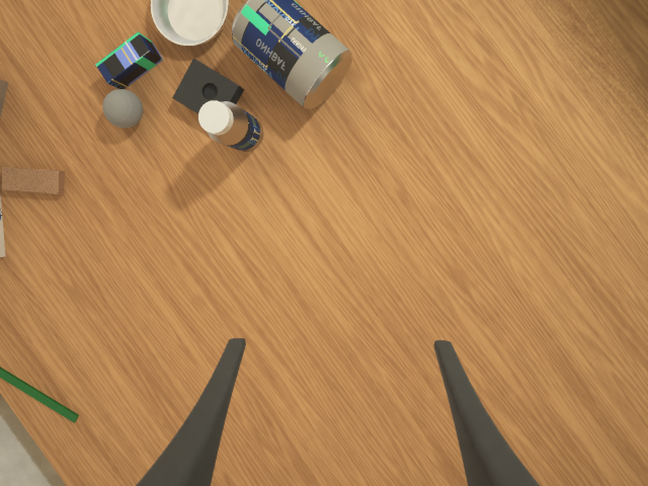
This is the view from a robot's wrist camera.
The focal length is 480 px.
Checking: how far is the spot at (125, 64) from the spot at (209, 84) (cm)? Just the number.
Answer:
9.4
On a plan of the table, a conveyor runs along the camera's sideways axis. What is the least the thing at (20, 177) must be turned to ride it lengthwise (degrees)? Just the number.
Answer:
4
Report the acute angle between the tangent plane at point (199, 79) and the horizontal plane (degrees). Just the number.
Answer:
1
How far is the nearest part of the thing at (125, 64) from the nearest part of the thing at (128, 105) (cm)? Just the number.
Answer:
0.7
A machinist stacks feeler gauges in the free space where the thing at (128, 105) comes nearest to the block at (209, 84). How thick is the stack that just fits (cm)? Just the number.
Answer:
3.8
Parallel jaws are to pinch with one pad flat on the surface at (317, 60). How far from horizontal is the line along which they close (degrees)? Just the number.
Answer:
84
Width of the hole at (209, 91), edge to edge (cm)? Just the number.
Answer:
1.8
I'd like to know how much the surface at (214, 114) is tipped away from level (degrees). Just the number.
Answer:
0
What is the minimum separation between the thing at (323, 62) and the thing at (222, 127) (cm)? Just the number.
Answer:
4.4
